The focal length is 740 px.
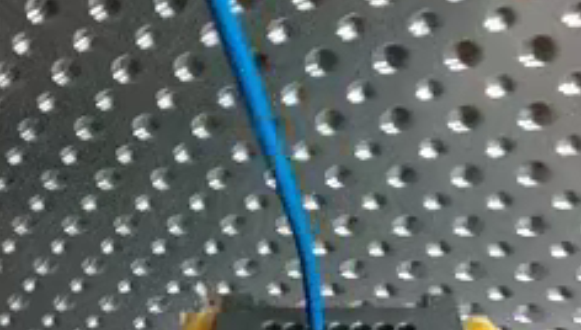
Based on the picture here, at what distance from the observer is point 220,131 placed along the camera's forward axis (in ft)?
0.78

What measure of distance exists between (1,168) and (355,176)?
0.12m

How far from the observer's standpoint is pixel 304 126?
0.760 feet

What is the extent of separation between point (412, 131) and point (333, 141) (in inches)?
0.98

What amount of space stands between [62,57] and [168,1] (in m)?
0.04

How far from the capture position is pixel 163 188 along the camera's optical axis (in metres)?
0.26

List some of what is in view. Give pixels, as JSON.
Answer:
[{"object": "blue cable", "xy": [252, 102]}]

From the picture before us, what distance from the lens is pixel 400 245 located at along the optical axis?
9.89 inches

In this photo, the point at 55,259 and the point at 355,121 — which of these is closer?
the point at 355,121

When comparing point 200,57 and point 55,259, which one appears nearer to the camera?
point 200,57

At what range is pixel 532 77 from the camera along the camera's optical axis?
8.20 inches

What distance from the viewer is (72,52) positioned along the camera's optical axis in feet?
0.76

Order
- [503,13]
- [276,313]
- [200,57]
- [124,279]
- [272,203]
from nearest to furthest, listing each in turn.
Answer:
[276,313] < [503,13] < [200,57] < [272,203] < [124,279]

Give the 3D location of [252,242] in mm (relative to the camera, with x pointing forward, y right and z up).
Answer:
(263, -14, -28)

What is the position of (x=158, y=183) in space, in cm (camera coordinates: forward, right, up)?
(25.6, -4.5, -0.6)

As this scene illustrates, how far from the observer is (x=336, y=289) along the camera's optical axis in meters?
0.27

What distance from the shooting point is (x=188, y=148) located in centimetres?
24.5
